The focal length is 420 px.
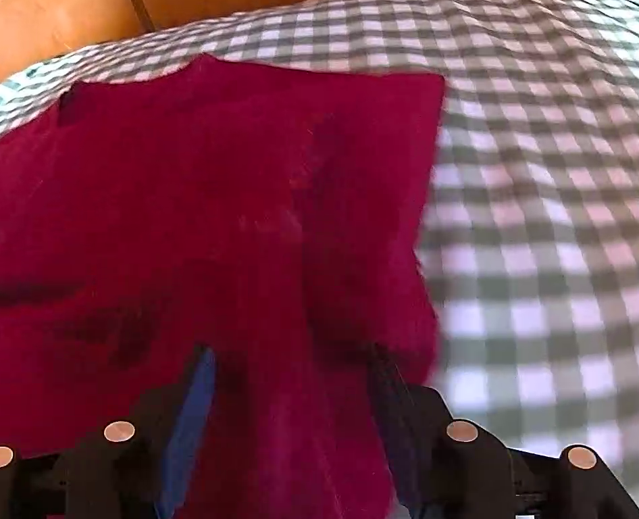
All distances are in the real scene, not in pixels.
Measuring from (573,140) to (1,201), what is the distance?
0.38 metres

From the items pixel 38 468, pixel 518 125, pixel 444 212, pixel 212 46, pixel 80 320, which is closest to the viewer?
pixel 38 468

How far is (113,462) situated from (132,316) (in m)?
0.11

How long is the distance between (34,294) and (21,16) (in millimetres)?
530

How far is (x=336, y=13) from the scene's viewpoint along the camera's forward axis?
1.073 feet

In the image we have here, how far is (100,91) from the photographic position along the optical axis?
295mm

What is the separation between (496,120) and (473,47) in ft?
0.29

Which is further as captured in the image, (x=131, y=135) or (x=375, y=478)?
(x=131, y=135)

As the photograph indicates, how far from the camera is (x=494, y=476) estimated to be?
6.5cm

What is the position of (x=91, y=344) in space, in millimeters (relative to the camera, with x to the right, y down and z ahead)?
(-100, 38, 162)

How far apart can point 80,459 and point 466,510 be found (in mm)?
70

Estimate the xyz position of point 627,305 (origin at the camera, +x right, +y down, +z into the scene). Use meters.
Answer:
(0.140, 0.022, 0.151)

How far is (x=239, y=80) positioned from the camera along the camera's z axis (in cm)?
26.6

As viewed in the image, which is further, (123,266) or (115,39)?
(115,39)

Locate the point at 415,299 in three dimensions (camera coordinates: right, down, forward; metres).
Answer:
(0.037, 0.015, 0.158)

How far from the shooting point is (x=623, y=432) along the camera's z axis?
0.401ft

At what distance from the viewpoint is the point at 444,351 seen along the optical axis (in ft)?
0.51

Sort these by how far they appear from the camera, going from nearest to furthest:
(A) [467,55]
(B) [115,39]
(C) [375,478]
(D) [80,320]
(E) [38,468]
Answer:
1. (E) [38,468]
2. (C) [375,478]
3. (D) [80,320]
4. (A) [467,55]
5. (B) [115,39]

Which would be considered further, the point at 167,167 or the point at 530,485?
the point at 167,167

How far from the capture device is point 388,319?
152mm

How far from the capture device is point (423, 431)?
0.265 ft

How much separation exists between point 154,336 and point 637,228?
0.24 meters

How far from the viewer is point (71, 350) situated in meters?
0.16
